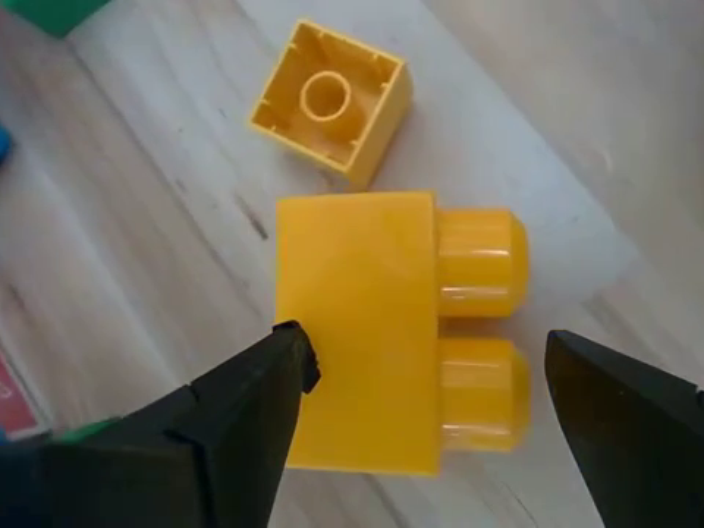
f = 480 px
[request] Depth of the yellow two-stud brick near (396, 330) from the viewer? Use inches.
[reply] I'd estimate 4.0 inches.
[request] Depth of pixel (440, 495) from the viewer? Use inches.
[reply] I'd estimate 5.1 inches.
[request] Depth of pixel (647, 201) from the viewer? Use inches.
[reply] I'd estimate 4.8 inches.
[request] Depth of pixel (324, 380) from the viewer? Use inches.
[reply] I'd estimate 4.2 inches.
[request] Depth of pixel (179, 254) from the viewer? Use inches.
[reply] I'd estimate 6.0 inches.
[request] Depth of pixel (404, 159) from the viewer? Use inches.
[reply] I'd estimate 5.4 inches.
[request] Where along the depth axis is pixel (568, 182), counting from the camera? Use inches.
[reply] About 5.0 inches.
